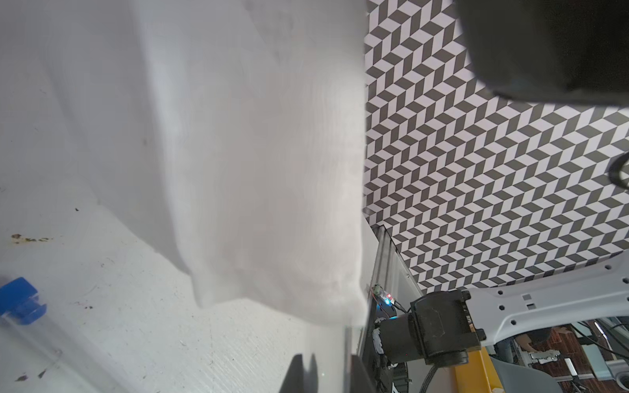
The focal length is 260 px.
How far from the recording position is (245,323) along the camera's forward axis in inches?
9.23

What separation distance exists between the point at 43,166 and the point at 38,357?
104mm

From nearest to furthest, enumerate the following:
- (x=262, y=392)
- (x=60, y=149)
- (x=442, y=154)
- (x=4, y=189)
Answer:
(x=4, y=189) → (x=60, y=149) → (x=262, y=392) → (x=442, y=154)

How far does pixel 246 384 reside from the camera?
8.33 inches

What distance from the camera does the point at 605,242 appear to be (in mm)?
527

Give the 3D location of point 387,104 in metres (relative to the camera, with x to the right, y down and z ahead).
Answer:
(0.151, -0.176, 0.556)

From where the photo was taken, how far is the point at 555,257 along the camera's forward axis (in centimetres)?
56.7

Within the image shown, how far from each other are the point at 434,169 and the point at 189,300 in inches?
20.97

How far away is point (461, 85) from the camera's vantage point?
1.664ft

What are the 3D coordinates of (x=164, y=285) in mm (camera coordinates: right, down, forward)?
(-112, 63, 192)

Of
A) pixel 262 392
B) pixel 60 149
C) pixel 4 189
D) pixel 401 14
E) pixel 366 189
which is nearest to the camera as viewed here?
pixel 4 189

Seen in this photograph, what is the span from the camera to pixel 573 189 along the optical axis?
0.512 m

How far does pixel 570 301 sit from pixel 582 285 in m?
0.021

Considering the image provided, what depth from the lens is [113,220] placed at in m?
0.182

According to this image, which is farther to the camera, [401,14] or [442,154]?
[442,154]

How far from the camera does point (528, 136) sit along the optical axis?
0.504 metres

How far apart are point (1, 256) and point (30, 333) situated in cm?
4.0

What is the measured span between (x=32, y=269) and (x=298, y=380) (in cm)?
16.5

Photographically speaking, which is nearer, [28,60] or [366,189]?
[28,60]

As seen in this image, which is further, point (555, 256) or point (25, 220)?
point (555, 256)

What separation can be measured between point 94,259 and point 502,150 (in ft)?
2.075

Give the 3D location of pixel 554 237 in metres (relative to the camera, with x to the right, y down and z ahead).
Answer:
(0.498, 0.080, 0.551)

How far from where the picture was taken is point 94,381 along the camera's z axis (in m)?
0.141
